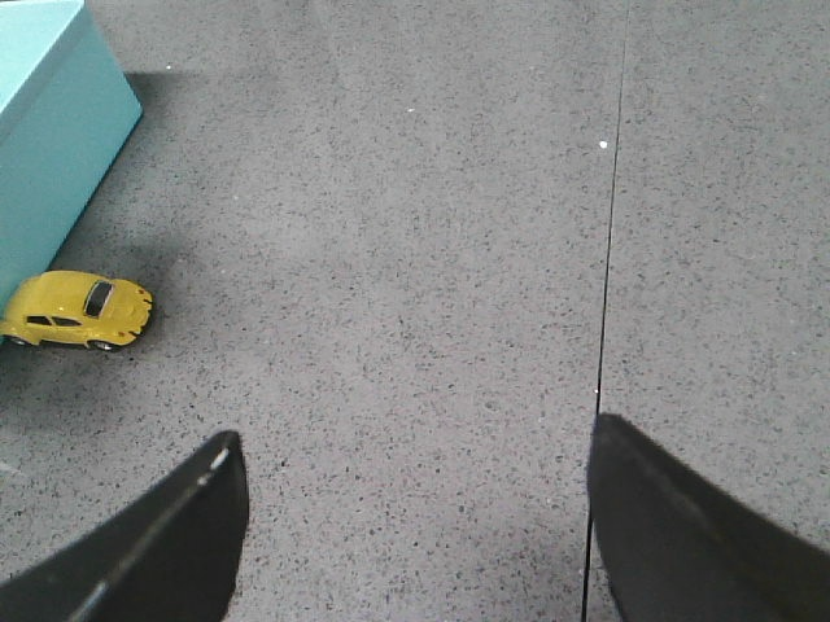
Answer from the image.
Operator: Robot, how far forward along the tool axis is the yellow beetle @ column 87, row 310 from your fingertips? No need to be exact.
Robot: 275 mm
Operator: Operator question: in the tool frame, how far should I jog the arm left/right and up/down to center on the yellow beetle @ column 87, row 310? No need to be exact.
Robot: Left by 208 mm and down by 79 mm
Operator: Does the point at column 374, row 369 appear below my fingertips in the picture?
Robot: No
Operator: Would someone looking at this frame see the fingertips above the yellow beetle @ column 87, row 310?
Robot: No
